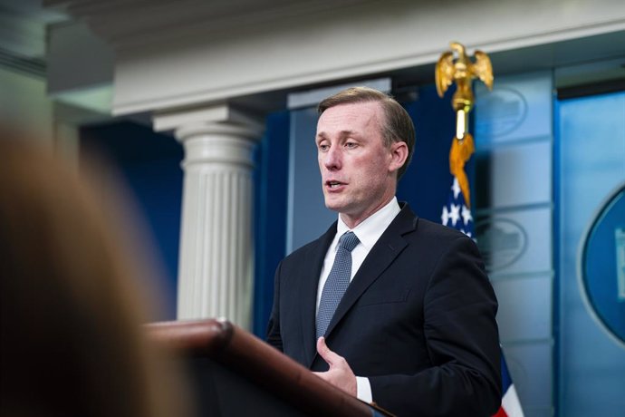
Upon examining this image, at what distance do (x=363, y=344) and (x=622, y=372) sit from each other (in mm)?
3947

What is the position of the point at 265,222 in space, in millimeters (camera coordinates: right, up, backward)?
(-307, -92, -7129)

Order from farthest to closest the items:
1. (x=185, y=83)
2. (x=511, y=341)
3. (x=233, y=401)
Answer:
(x=185, y=83) > (x=511, y=341) > (x=233, y=401)

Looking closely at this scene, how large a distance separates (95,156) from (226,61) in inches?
236

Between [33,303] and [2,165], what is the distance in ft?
0.25

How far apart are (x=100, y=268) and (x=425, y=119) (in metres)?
5.69

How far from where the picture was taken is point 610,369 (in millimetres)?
5945

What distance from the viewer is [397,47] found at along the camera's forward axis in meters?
6.16

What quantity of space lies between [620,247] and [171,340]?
5179 mm

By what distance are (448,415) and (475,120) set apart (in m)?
4.19

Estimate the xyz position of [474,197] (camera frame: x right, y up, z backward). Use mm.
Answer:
(880, 62, -5898)

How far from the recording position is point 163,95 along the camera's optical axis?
280 inches

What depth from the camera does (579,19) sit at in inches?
220

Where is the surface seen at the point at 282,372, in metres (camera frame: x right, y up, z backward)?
(-0.03, -0.19, -1.25)

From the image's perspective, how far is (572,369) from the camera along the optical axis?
607 cm

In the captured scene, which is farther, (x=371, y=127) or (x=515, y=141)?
(x=515, y=141)

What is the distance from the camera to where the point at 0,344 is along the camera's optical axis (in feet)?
1.90

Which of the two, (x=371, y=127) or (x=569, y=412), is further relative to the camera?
(x=569, y=412)

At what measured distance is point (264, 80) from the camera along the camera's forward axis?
22.0ft

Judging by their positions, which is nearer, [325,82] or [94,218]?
[94,218]

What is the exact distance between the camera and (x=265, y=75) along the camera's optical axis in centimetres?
670

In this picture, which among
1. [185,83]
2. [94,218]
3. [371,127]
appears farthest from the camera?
[185,83]

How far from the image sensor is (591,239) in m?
6.11
